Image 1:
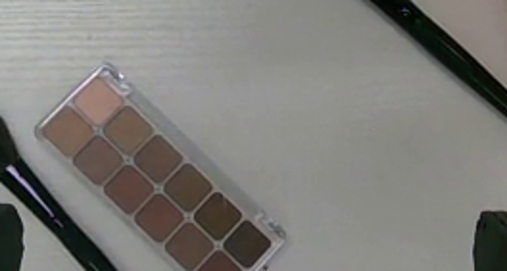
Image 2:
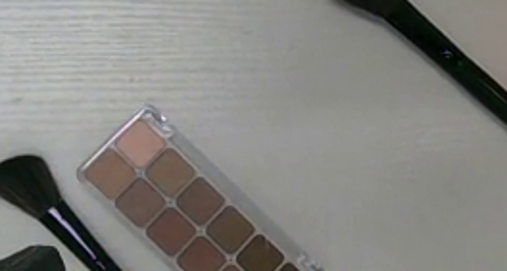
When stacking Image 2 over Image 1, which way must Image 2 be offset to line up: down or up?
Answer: up
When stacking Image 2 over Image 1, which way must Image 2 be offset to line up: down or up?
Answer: up
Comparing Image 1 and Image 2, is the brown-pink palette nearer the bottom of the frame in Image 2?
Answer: yes
